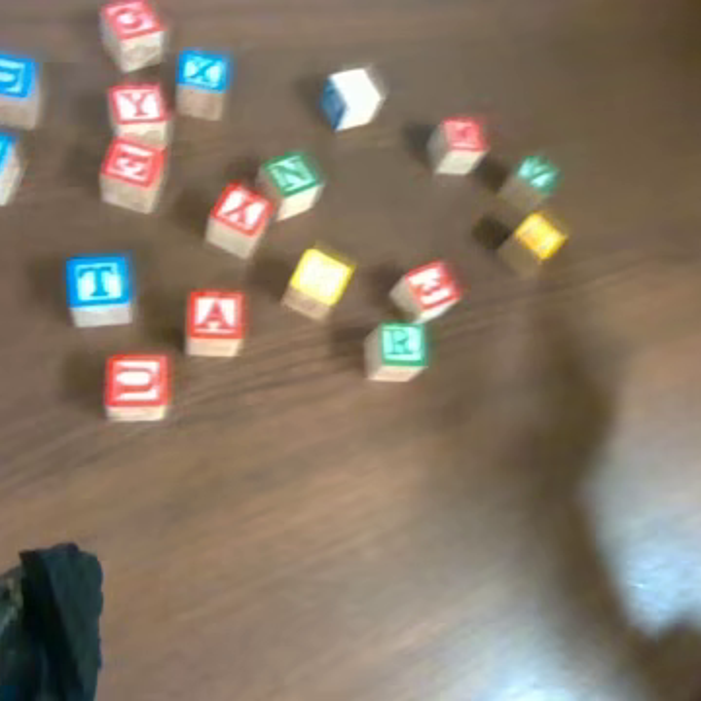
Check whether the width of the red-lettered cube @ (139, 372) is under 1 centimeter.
no
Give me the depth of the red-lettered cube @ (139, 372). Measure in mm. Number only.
349
